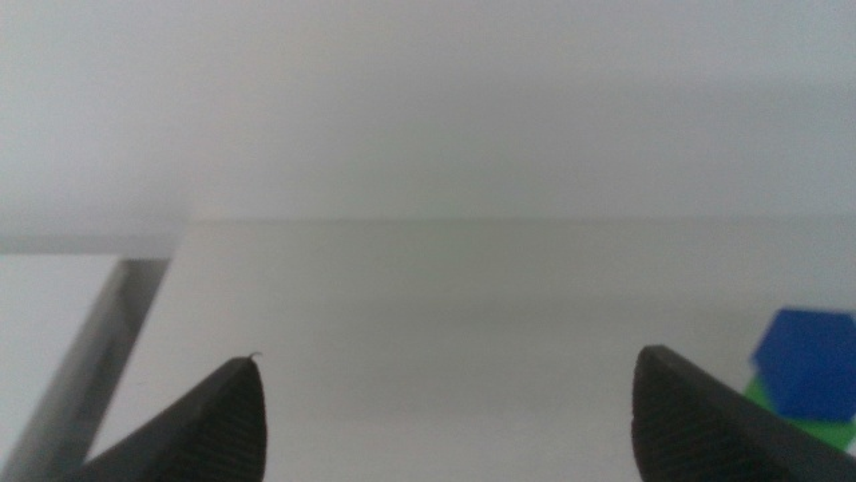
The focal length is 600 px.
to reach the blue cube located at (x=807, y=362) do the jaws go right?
Yes

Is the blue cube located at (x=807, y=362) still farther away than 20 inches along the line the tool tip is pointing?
No

